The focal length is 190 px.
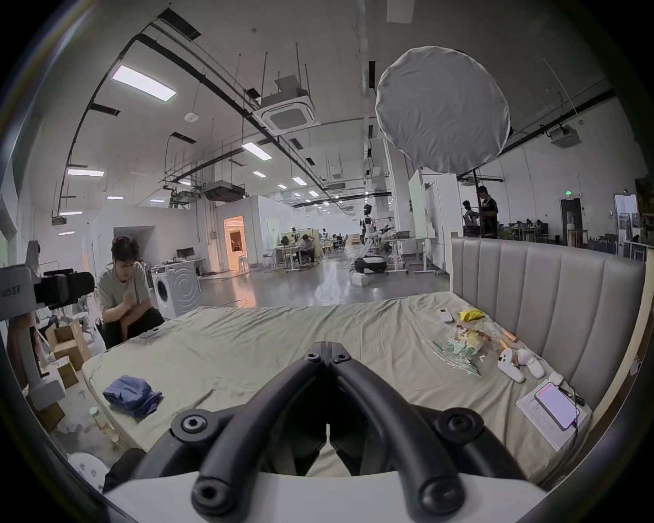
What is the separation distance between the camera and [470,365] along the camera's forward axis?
0.427 meters

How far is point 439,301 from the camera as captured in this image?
3.188ft

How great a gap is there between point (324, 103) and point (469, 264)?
6.373 metres

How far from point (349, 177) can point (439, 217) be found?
5.643 meters

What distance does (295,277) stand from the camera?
488.7cm

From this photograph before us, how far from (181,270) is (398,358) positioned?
9.852ft

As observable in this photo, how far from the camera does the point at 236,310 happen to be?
1275 mm

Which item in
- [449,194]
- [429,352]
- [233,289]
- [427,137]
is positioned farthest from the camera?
[233,289]

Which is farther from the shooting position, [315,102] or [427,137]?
[315,102]

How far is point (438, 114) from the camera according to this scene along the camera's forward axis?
76.5cm

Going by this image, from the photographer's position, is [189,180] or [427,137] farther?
[189,180]

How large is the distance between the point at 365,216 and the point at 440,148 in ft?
10.711

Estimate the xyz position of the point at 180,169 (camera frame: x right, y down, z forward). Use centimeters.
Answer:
(-618.5, -389.9, 599.4)

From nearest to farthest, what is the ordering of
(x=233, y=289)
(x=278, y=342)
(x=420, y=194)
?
(x=278, y=342), (x=420, y=194), (x=233, y=289)

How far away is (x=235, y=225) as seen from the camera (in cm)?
744.4

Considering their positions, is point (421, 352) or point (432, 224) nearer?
point (421, 352)

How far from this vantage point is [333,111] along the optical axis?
5121mm

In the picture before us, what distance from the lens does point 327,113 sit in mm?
5274

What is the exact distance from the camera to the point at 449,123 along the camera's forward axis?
0.771m

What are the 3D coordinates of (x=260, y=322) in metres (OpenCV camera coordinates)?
(-0.377, 0.345, 1.021)

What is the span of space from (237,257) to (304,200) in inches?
145.58

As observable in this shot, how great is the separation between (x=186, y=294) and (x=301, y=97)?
11.865 ft

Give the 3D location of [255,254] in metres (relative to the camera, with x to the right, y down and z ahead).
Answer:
(-2.805, -0.298, 7.271)
